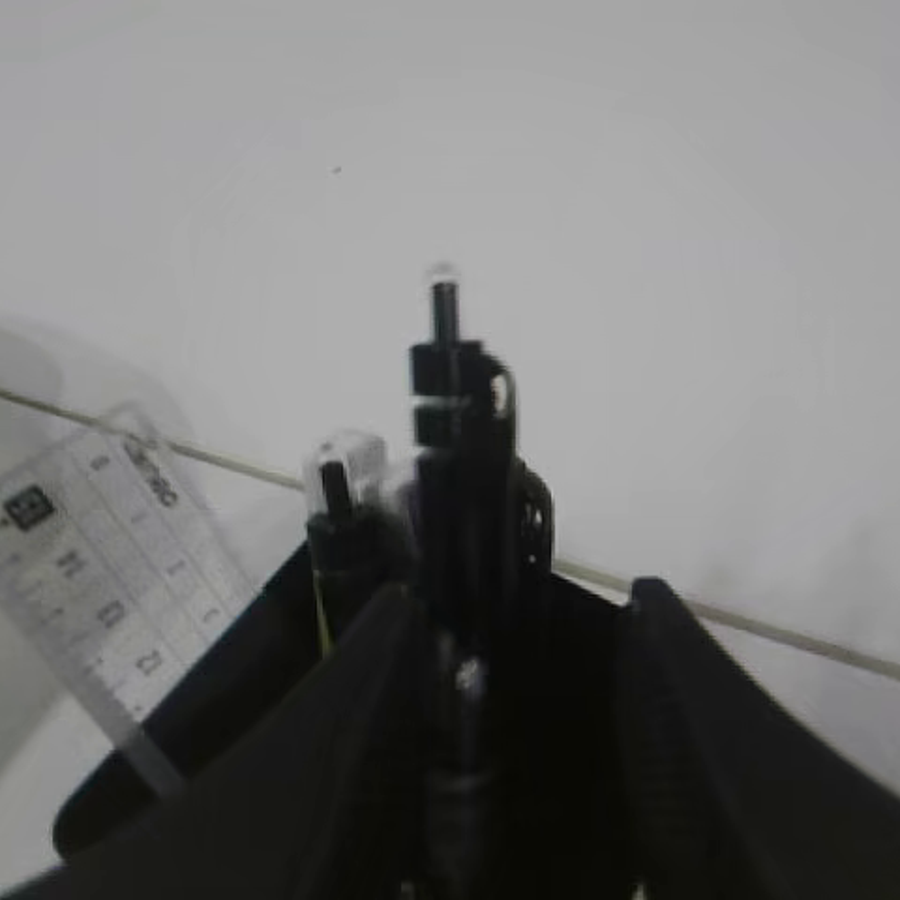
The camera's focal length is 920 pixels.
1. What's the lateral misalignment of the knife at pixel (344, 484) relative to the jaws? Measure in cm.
2.7 centimeters left
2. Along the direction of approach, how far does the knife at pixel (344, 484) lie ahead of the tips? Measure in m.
0.032 meters
